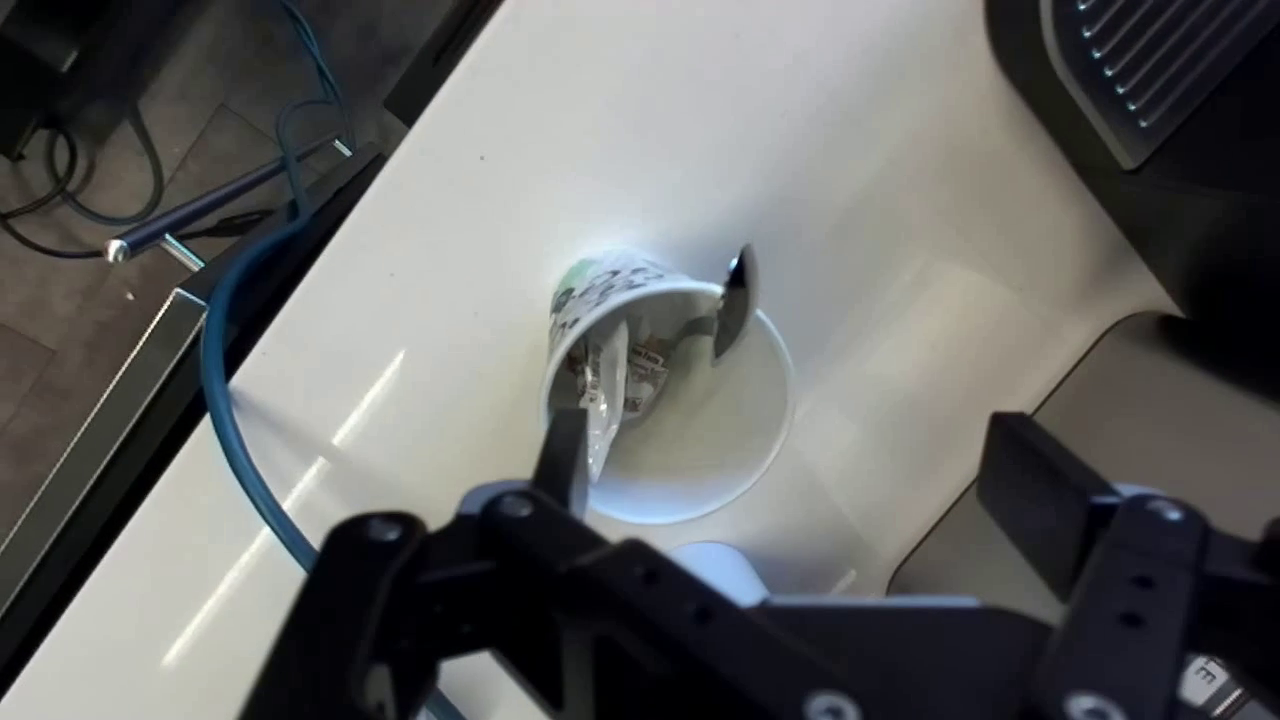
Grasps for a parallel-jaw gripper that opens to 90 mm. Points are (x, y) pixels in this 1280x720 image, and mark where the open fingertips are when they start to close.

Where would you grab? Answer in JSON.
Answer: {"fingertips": [[233, 484], [303, 449]]}

